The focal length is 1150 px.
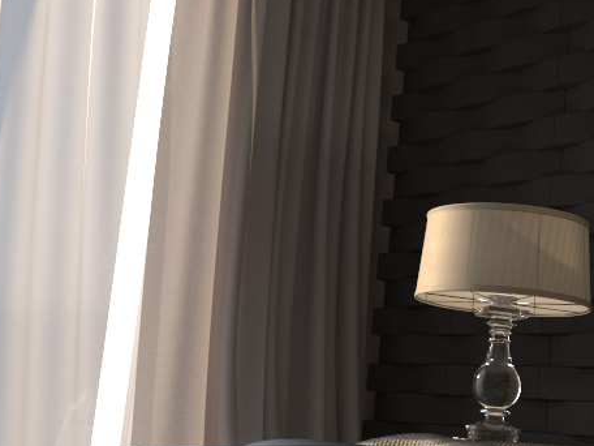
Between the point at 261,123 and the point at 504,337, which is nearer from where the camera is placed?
the point at 504,337

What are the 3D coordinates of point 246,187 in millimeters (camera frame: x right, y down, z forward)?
(-161, -117, 3743)

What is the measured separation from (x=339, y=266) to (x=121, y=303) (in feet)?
3.13

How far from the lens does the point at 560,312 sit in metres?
3.12

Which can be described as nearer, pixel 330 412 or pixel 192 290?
pixel 192 290

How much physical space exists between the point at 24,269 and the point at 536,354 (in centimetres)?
155

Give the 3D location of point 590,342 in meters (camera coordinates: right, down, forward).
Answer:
(0.86, 0.35, 3.31)

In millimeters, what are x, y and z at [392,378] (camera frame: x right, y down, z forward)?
(336, 545, 4004)

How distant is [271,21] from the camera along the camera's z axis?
398cm

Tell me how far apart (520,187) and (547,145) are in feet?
0.58

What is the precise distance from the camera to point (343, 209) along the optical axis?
13.8 feet

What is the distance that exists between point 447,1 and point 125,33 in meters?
1.27

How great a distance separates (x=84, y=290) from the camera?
11.3ft

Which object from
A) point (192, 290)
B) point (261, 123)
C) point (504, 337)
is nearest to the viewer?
point (504, 337)

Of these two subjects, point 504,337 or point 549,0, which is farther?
point 549,0

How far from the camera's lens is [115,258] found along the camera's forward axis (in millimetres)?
3493

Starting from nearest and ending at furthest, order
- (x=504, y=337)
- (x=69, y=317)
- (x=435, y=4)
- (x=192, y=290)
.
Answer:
1. (x=504, y=337)
2. (x=69, y=317)
3. (x=192, y=290)
4. (x=435, y=4)

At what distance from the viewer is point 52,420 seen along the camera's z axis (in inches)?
130

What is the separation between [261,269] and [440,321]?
63cm

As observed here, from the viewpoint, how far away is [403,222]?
4.11 meters

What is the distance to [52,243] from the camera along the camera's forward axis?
335 cm

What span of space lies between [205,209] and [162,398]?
61 centimetres

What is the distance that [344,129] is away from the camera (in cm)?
420
